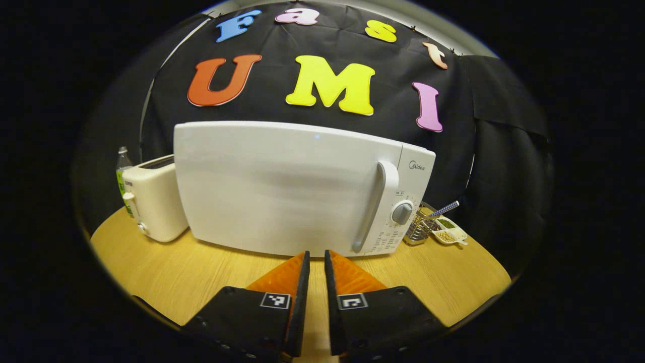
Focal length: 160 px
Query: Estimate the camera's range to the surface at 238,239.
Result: ~22.3cm
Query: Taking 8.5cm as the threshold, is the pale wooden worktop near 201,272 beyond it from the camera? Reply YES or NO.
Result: YES
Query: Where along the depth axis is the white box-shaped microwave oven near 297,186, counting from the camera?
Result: ~19.3cm
